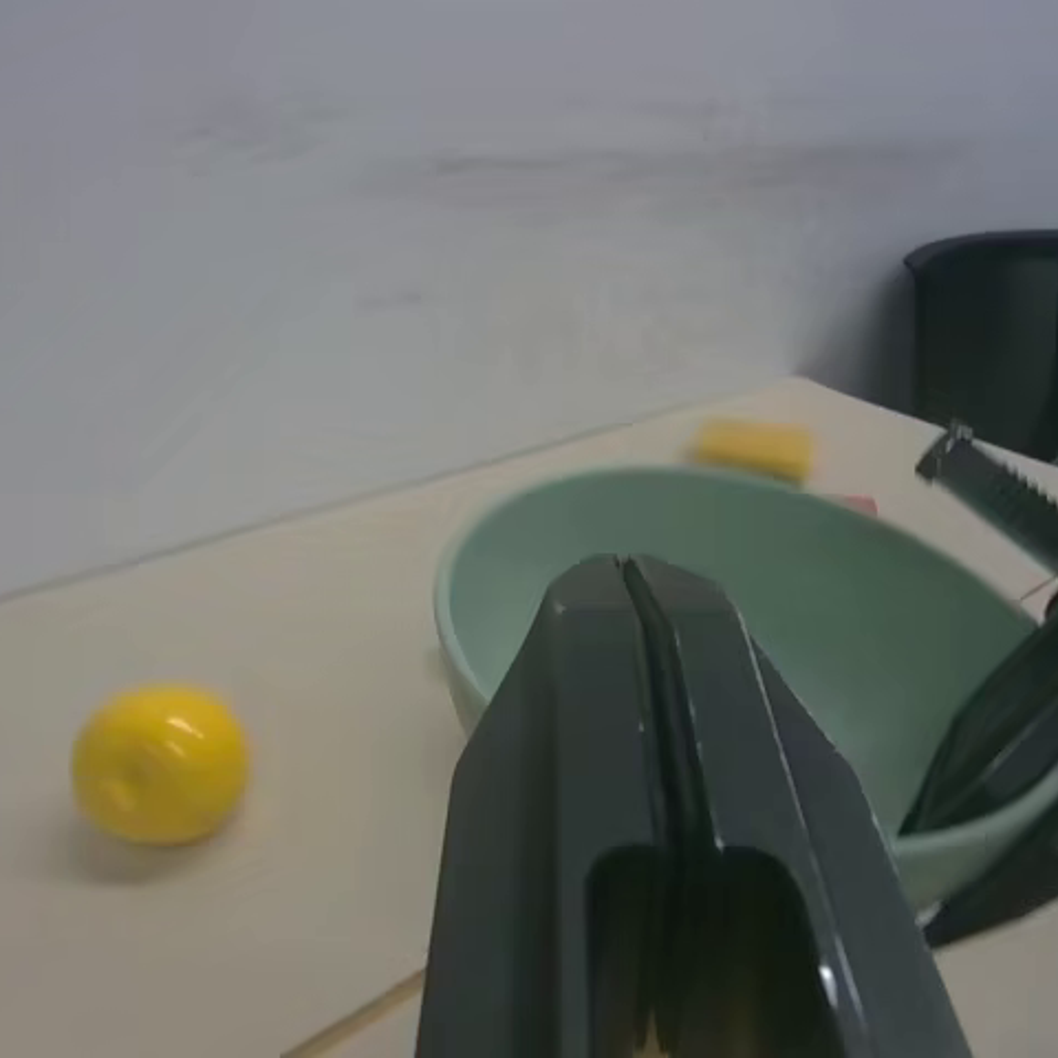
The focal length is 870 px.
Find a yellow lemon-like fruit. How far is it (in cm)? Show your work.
Pixel: (162, 763)
Opposite edges: (71, 764), (247, 764)
Size in the image = 247 - 71 = 176 px
True size ≈ 6.8 cm
Distance = focal length * true size / size in the image = 870 * 6.8 / 176 = 33.6 cm
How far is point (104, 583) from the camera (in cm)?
52.3
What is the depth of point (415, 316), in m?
0.632
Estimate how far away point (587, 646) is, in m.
0.071
